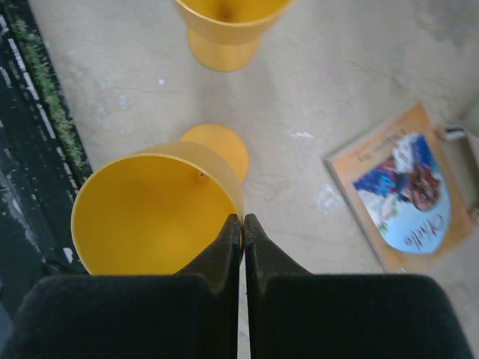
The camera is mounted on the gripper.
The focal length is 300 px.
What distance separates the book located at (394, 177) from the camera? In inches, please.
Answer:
13.8 in.
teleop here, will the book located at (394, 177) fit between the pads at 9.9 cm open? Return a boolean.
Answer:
False
